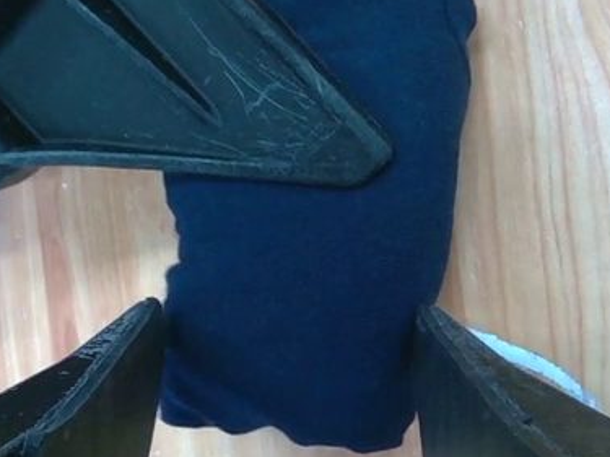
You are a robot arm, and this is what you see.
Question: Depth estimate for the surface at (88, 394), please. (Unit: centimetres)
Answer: 9.3 centimetres

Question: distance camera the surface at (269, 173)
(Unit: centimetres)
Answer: 14.5 centimetres

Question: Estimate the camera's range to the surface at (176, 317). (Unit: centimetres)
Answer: 15.3 centimetres

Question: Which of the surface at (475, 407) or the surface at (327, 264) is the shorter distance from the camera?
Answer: the surface at (475, 407)

